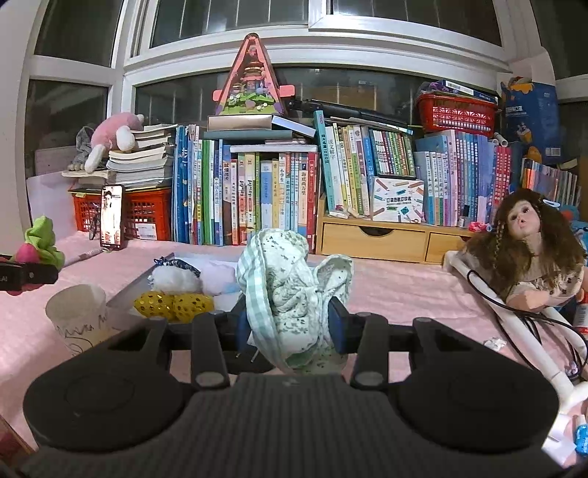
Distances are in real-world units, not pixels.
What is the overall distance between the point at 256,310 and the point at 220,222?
58.5 centimetres

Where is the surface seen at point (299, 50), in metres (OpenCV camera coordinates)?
(0.025, -0.540, 0.674)

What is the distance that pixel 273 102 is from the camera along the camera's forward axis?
0.640 m

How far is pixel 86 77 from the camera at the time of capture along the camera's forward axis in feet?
1.994

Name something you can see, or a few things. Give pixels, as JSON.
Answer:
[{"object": "brown-haired doll", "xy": [529, 254]}]

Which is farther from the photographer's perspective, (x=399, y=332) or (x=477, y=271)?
(x=477, y=271)

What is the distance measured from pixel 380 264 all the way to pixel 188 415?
576 millimetres

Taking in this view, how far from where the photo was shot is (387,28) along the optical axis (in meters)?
0.577

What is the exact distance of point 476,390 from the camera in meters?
0.044

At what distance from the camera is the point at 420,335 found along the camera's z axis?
75 millimetres

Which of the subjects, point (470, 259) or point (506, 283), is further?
point (470, 259)

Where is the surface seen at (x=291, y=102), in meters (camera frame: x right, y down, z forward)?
(0.002, -0.336, 0.644)

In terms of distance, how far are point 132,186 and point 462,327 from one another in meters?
0.758

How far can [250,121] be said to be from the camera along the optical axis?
0.617 metres

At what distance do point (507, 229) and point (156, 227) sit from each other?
775 mm

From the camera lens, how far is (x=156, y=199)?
618 millimetres

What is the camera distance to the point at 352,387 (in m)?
0.056
